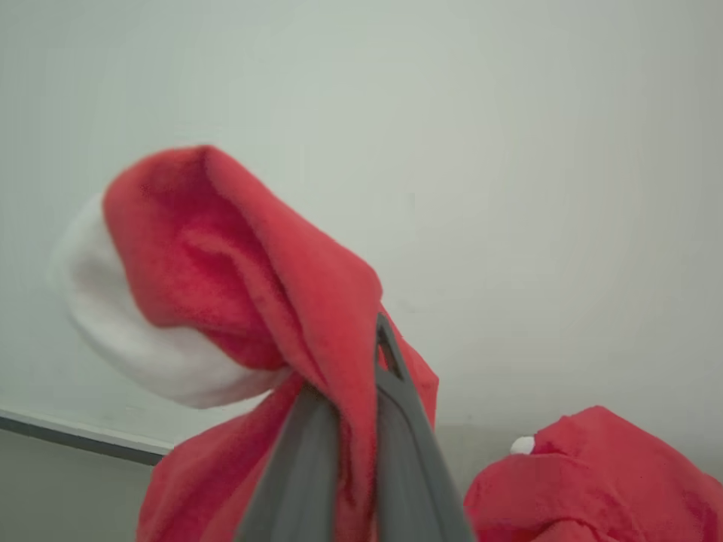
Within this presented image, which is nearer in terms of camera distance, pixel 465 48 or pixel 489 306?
pixel 465 48

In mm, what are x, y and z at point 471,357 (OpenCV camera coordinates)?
(163, 130, 540)

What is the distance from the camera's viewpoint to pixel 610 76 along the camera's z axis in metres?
0.418

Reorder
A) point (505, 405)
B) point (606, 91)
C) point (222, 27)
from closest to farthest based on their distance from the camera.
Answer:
point (606, 91)
point (222, 27)
point (505, 405)

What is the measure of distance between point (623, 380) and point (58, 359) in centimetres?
99.6

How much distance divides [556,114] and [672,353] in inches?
14.33

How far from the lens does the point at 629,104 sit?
1.380 feet

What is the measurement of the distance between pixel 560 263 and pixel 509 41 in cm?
27.4

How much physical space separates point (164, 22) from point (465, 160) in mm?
429

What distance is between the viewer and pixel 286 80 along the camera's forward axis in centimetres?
48.2

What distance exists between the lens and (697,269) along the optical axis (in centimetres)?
44.9

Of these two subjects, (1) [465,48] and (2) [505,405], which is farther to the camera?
(2) [505,405]

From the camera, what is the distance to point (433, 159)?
47.7 centimetres

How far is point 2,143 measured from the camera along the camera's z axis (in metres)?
0.580

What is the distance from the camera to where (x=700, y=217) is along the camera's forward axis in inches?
17.09

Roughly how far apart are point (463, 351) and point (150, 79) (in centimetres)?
58.6

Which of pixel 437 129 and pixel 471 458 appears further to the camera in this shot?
pixel 471 458

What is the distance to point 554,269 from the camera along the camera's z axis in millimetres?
484

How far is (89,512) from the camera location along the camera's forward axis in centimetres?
62.7

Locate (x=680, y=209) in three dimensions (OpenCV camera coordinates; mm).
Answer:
(391, -76, 437)

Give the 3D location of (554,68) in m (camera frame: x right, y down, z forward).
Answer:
(0.221, -0.233, 0.426)

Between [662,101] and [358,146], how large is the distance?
0.360 metres

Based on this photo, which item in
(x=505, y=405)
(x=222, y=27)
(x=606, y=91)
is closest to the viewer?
(x=606, y=91)
